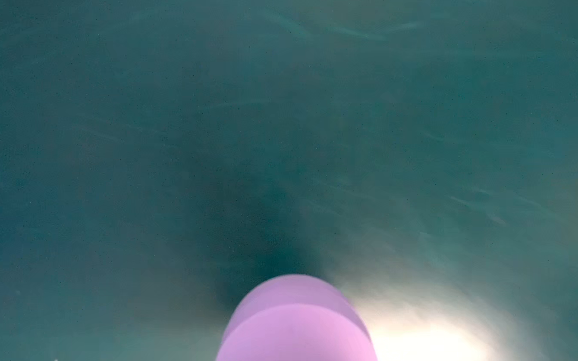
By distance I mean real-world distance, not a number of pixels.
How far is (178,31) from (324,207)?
0.078 meters

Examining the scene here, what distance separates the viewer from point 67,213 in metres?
0.111

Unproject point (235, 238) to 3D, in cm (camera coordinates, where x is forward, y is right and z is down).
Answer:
(11.2, -2.1, 2.2)

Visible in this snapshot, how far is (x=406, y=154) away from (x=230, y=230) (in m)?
0.072

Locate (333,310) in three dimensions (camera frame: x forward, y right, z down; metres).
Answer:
(0.068, 0.011, 0.031)

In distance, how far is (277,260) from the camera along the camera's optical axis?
0.113m

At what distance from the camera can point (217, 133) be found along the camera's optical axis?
0.111 metres

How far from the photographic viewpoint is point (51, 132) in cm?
11.0

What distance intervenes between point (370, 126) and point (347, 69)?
0.067ft

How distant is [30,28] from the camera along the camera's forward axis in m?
0.109

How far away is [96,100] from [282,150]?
0.227ft

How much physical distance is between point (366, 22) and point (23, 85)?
123 mm

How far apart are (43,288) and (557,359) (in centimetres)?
21.9

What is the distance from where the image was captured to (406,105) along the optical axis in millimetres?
112

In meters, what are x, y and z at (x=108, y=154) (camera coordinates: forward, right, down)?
(0.111, -0.068, -0.008)

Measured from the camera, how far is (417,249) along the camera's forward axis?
114 mm

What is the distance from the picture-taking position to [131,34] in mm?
110

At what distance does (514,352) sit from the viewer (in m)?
0.116
